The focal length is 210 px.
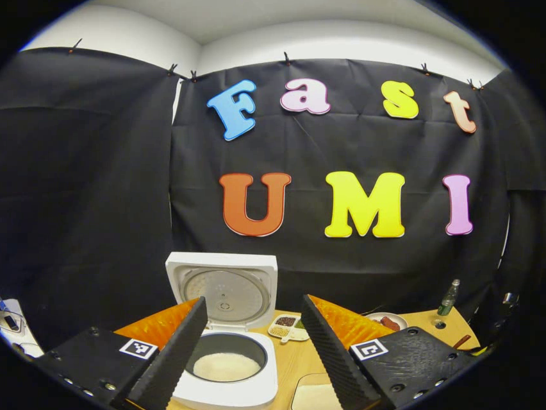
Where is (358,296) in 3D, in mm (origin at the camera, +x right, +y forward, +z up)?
(364, 723, -427)

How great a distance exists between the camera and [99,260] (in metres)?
0.553

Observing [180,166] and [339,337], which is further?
[180,166]

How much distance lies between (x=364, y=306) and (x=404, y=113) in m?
0.966

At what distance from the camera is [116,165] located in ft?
2.095

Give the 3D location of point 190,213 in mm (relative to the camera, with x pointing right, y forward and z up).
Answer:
(-381, 891, -42)

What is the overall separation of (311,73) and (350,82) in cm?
19.0

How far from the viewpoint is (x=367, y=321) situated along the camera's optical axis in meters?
0.093

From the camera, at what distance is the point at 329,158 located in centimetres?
79.4

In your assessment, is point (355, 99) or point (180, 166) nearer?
point (355, 99)

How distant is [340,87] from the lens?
75.2 centimetres

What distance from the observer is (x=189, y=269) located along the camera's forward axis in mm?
360

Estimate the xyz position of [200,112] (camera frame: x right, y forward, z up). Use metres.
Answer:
(-0.360, 0.897, 0.538)

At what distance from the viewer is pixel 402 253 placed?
69.0 cm

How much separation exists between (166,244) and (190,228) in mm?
147

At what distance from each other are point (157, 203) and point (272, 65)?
95.0 cm

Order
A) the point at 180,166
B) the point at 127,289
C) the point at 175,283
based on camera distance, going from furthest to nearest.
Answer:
the point at 180,166 > the point at 127,289 > the point at 175,283

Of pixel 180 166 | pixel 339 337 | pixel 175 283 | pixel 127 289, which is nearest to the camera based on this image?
pixel 339 337

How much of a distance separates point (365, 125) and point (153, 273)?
3.919 ft

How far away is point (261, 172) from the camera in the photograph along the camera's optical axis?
0.852 m

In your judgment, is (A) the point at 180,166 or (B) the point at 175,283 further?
(A) the point at 180,166

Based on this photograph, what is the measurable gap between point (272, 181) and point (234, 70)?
2.367ft

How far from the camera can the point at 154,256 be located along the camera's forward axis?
788 mm
